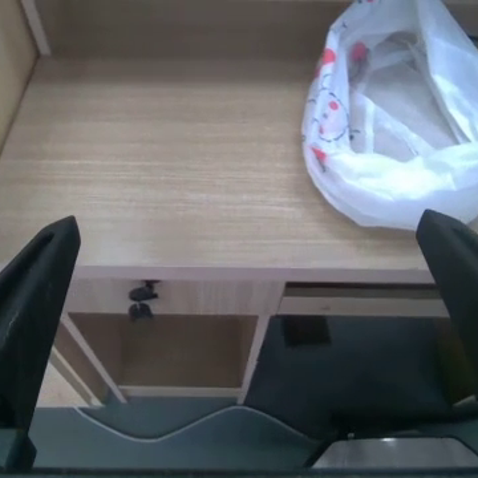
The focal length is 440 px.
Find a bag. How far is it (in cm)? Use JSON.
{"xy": [396, 167], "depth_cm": 40.1}
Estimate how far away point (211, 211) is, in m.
0.454
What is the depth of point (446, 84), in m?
0.516
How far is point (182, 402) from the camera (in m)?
1.054
